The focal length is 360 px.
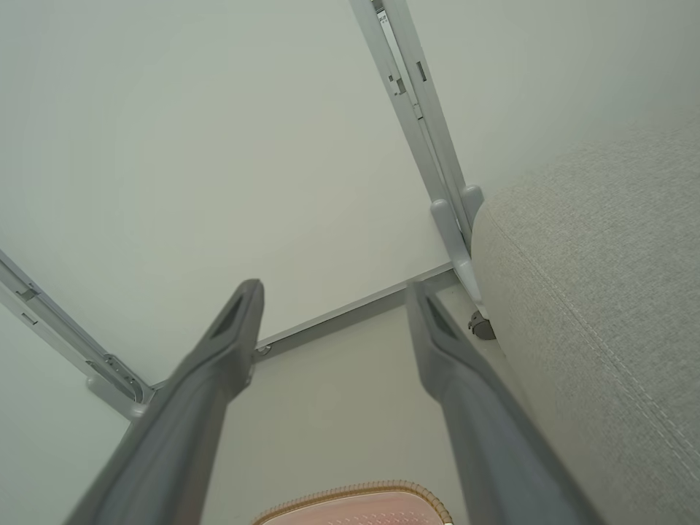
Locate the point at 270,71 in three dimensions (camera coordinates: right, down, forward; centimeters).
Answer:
(-14.5, -34.8, 63.4)

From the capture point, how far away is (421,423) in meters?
0.64

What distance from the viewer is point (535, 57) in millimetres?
645

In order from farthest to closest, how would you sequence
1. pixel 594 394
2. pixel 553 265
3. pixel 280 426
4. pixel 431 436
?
pixel 280 426 → pixel 431 436 → pixel 553 265 → pixel 594 394

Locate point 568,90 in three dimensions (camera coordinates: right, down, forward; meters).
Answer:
(0.400, -0.316, 0.674)

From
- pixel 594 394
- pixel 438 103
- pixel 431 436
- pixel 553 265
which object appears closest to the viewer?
pixel 594 394

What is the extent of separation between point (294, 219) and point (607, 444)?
642 millimetres

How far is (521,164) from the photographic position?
737 mm

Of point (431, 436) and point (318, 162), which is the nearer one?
point (431, 436)

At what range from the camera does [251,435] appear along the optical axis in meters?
0.79

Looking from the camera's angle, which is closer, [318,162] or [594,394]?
[594,394]

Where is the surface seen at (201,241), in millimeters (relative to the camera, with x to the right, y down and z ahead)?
(-338, -47, 787)

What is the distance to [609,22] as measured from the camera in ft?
2.04

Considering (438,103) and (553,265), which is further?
(438,103)

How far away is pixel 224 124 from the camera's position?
2.207 feet

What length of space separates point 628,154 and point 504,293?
0.613 ft

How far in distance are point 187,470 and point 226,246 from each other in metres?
0.79

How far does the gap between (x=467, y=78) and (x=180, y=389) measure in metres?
0.73

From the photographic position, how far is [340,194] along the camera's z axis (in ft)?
2.47

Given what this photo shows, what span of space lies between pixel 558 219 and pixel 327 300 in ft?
1.95

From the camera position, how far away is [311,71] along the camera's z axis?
25.18 inches

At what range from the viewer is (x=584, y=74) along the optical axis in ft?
2.17

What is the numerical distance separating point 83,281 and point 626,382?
1.02m
